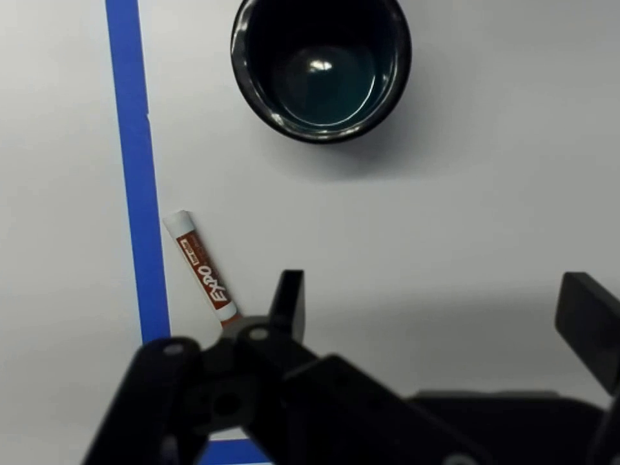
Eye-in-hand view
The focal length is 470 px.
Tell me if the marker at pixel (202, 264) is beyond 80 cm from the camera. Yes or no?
No

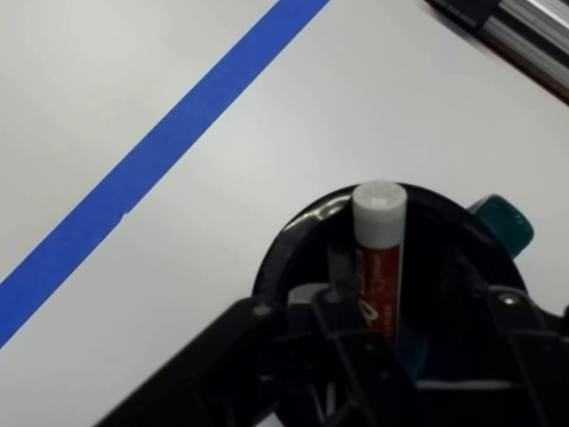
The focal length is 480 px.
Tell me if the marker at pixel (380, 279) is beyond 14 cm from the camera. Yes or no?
Yes

